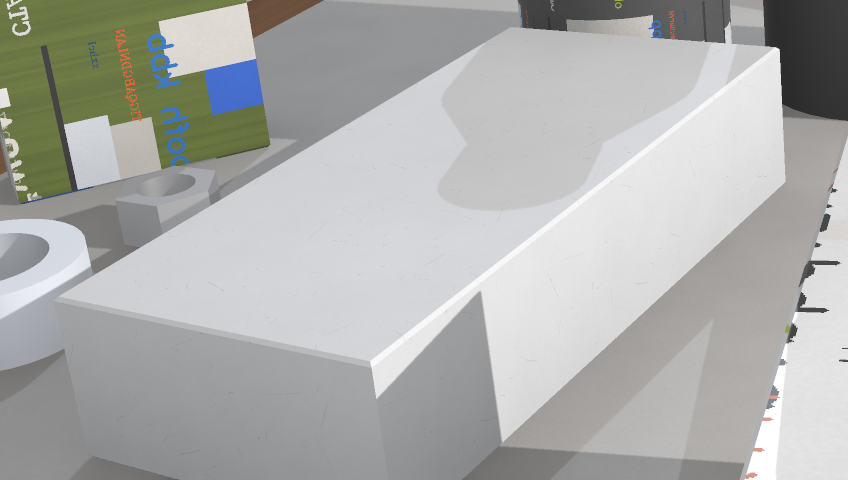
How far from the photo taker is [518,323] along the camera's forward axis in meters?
0.365

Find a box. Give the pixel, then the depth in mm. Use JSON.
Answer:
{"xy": [426, 263], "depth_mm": 360}

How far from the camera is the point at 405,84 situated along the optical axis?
0.587 meters

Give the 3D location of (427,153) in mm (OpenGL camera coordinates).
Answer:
(1, 20, -417)

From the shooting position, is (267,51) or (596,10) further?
(267,51)

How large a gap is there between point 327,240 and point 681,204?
93 millimetres

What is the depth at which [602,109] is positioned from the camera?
1.411 ft

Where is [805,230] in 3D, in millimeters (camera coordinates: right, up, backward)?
(95, 2, -445)

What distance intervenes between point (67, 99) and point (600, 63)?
0.529 ft

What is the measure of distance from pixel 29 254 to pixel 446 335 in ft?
0.514

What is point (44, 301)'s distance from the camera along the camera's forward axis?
1.403ft

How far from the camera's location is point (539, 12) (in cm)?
49.9

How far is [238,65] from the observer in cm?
53.5

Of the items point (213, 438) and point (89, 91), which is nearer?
point (213, 438)

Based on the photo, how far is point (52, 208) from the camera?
1.715 feet

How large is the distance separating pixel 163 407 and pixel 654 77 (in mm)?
158

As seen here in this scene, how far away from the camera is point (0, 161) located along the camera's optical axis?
2.845 m

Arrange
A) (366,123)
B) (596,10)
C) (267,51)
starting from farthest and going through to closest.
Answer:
(267,51) → (596,10) → (366,123)
